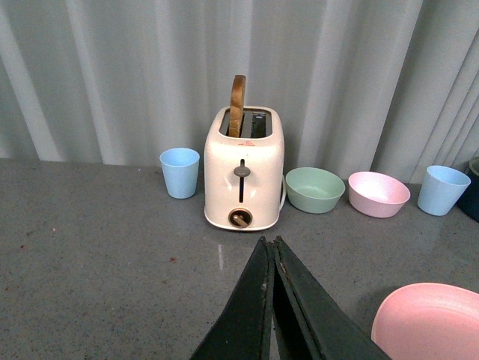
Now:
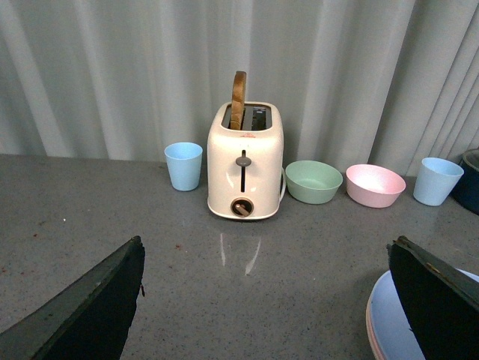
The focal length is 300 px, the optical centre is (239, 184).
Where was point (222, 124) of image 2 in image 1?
[220, 131]
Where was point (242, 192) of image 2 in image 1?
[241, 202]
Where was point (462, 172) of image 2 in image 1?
[469, 181]
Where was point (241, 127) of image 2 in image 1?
[240, 134]
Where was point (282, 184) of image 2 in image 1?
[282, 193]
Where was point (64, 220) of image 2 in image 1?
[54, 229]
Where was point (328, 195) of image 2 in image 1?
[330, 204]
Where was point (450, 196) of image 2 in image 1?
[456, 206]
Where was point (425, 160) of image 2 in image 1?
[430, 169]
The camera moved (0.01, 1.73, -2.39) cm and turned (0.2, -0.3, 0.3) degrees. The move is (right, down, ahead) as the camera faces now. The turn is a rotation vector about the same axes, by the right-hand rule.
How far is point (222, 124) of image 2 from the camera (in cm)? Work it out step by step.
In image 1: (220, 131)
Lens distortion: small
Corrected for the turn = (220, 131) rotated by (-0.2, 0.3, -0.3) degrees = (221, 132)
Shift in y = 132 - 124 = 8 px, too small to triangulate
Depth ≈ 52.0 cm
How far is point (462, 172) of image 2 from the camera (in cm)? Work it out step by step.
In image 1: (469, 181)
Lens distortion: small
Corrected for the turn = (469, 181) rotated by (-0.2, 0.3, -0.3) degrees = (471, 181)
Shift in x = 471 - 462 = 9 px, too small to triangulate
Depth ≈ 58.5 cm
